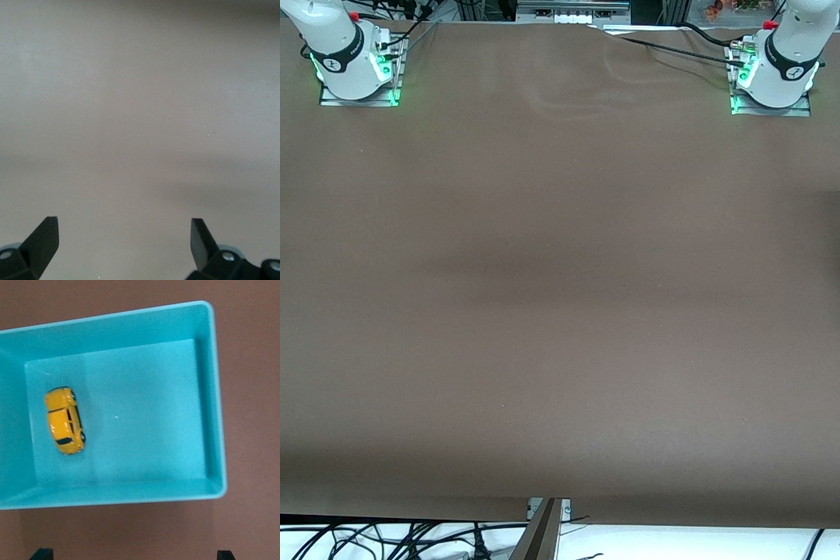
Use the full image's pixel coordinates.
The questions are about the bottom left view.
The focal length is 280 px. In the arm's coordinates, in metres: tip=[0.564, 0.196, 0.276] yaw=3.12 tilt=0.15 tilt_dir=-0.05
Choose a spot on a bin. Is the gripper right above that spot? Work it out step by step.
Bin: pixel (218, 419)
Spot straight below the gripper: (174, 474)
Error right in the picture ≈ 0.063 m
Error up in the picture ≈ 0.084 m
Picture right, in the arm's axes = (cos(yaw), sin(yaw)) = (cos(3.12), sin(3.12)) = (-1.000, 0.022)
Picture up, in the arm's axes = (-sin(yaw), cos(yaw)) = (-0.022, -1.000)
Move = error right · picture right + error up · picture up = 0.063 · (-1.000, 0.022) + 0.084 · (-0.022, -1.000) = (-0.065, -0.083) m
New position = tip + move = (0.564, 0.196) + (-0.065, -0.083) = (0.499, 0.113) m
Length of the move = √((-0.065)² + (-0.083)²) = 0.105 m
Lined up (within 0.02 m)? 0.105 ≥ 0.02, so no
